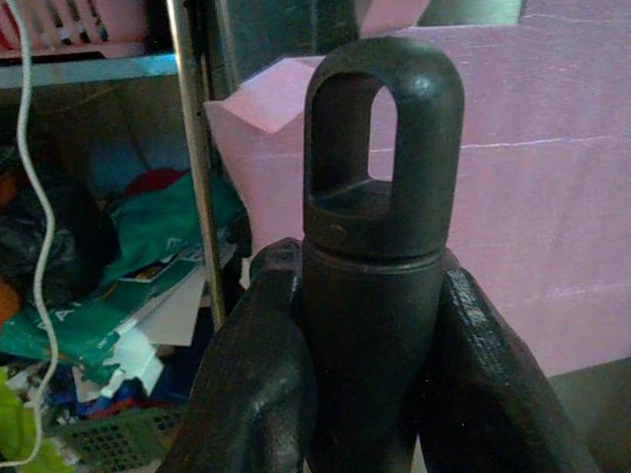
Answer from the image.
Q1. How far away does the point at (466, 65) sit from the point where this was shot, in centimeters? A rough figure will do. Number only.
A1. 24

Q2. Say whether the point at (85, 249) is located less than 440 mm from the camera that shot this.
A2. No

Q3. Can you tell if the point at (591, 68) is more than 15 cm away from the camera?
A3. Yes

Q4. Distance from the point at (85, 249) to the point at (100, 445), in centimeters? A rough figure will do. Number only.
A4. 39

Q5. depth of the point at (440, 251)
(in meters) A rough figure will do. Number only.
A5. 0.06

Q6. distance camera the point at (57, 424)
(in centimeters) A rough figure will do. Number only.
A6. 66

